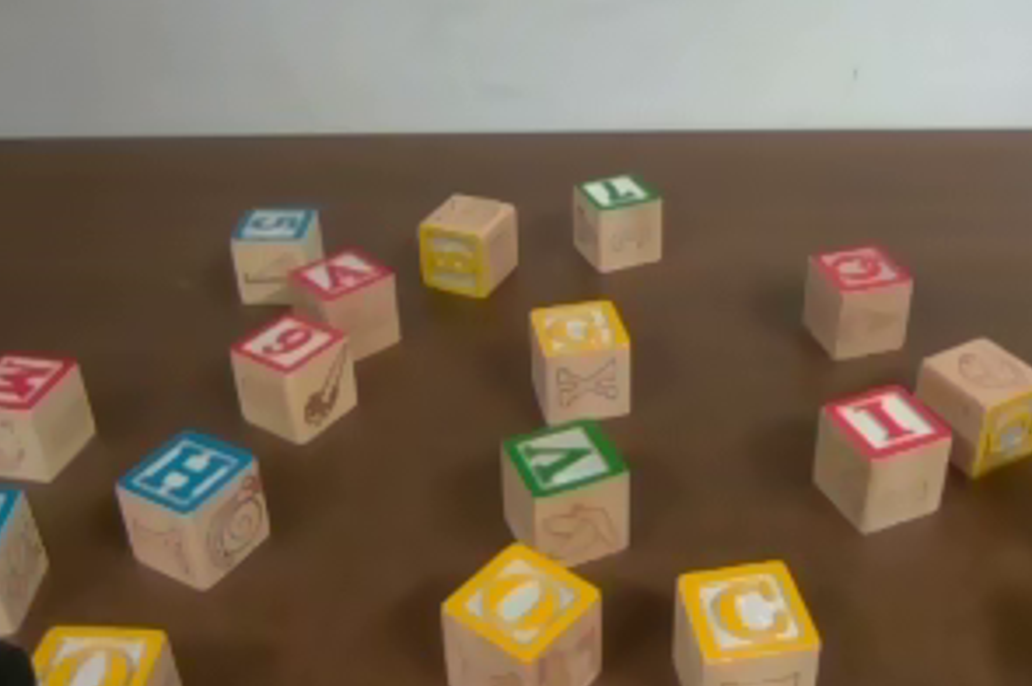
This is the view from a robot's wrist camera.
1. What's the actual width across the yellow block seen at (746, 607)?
0.029 meters
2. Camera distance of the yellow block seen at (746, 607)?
0.291 meters
